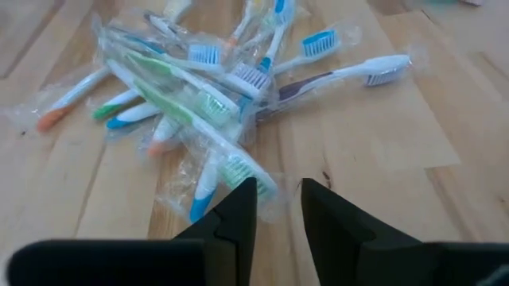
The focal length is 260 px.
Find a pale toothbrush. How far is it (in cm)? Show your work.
Pixel: (320, 44)
Edges: (301, 42), (309, 63)
Span in the image = sqrt((309 - 301)**2 + (63 - 42)**2) = 22 px
True span ~ 1.6 cm
Distance from the camera = focal length * true span / span in the image = 260 * 1.6 / 22 = 18.9 cm
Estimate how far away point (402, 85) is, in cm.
17.6
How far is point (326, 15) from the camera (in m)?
0.237
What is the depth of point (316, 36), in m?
0.190
